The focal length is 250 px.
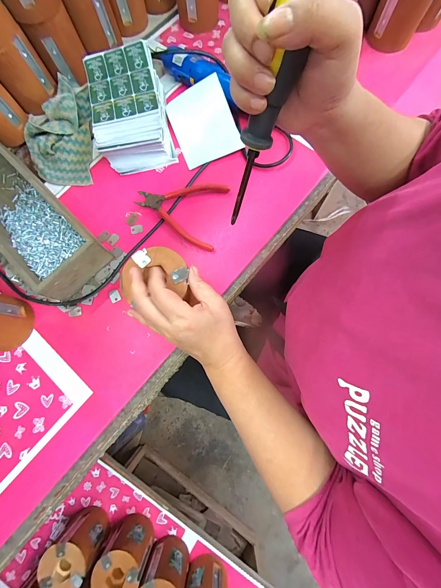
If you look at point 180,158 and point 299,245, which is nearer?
point 180,158

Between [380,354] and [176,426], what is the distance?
975 mm

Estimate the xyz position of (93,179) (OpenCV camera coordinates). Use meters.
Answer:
(-0.219, -0.197, 0.431)

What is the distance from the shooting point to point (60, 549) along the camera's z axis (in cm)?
43.5

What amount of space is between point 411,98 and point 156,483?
1254 mm

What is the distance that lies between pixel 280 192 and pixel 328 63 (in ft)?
0.894

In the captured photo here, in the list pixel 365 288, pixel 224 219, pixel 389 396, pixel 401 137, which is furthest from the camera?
pixel 224 219

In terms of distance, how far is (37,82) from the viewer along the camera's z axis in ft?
1.376

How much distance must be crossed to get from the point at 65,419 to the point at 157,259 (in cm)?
26.0

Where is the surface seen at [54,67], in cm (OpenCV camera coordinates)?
(-29.0, -39.7, 43.4)

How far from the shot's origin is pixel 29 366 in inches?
14.56

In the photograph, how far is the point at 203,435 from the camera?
38.15 inches

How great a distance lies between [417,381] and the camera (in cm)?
14.8

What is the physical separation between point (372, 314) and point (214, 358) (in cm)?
14.6

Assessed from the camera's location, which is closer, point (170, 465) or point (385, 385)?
point (385, 385)

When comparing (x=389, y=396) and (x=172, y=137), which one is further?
(x=172, y=137)

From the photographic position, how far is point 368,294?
196 millimetres

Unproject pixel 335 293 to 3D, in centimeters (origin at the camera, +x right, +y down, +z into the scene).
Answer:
(10.3, 0.0, 22.6)

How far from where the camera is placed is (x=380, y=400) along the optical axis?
0.532 ft

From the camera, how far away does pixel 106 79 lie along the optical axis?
1.303 ft

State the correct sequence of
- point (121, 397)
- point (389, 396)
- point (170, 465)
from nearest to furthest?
point (389, 396)
point (121, 397)
point (170, 465)

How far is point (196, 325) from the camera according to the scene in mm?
238

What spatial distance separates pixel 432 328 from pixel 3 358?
50.5 cm
